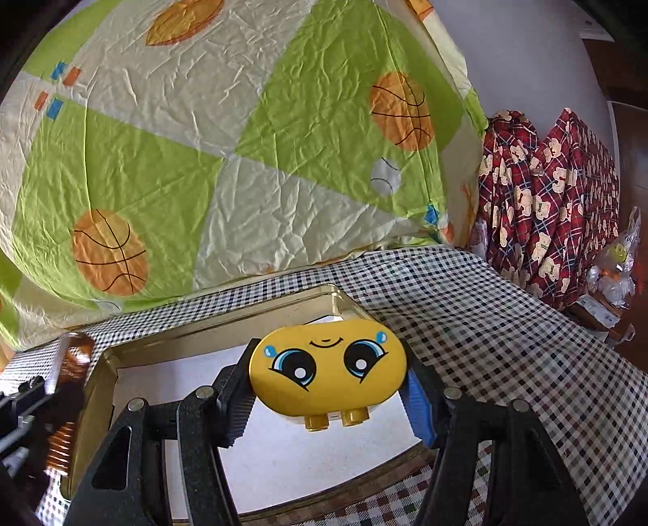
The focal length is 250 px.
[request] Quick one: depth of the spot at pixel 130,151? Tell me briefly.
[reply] Close to 246 mm.
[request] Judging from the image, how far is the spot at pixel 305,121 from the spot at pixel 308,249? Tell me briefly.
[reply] About 209 mm, straight-line.
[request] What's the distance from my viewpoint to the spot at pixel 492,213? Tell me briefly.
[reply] 487 mm.
